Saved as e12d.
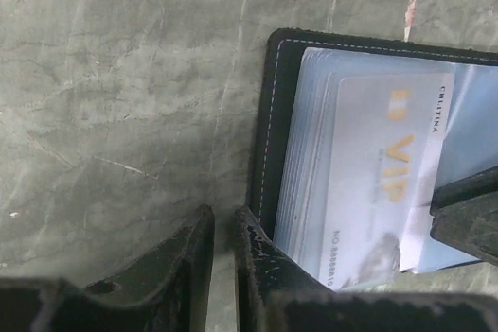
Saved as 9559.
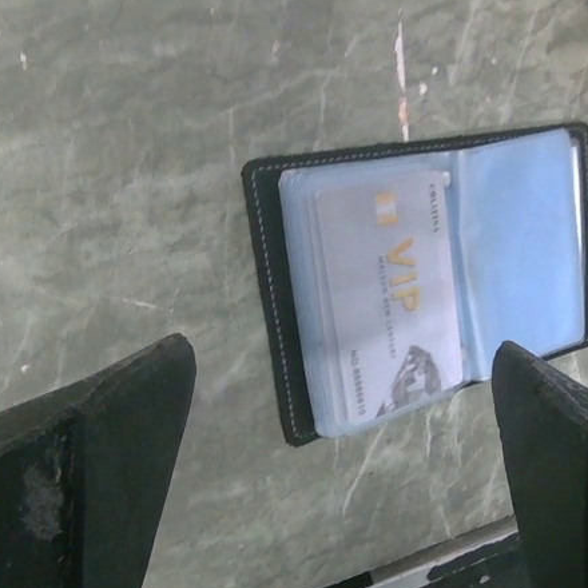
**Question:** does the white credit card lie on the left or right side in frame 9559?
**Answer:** Right

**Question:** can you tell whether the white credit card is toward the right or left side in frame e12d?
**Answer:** Right

